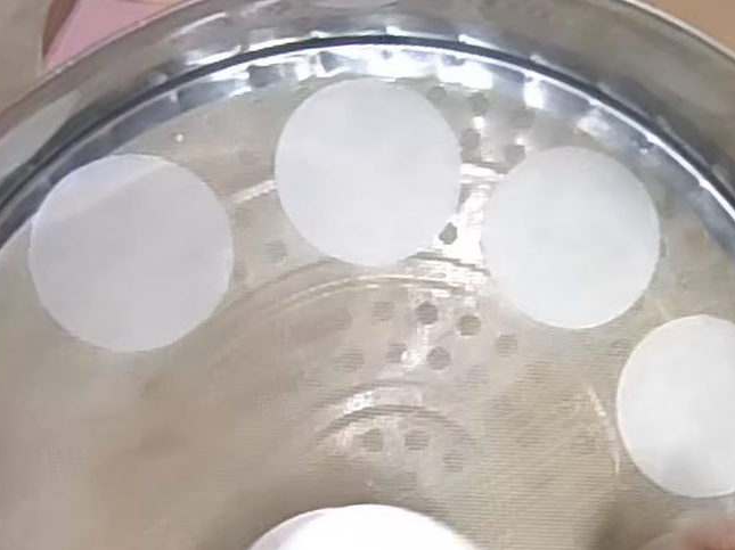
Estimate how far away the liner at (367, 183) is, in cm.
45.8
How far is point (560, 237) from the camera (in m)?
0.466
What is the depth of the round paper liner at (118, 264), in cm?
43.0
